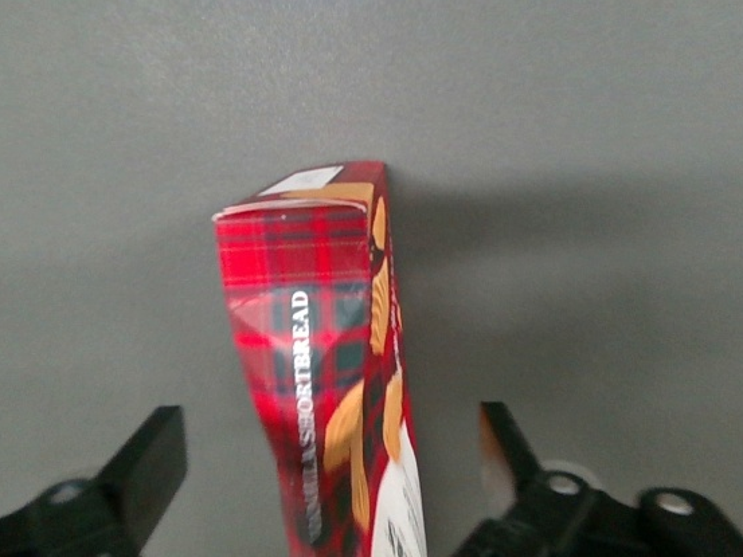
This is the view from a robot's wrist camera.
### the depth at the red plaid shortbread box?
0.130 meters

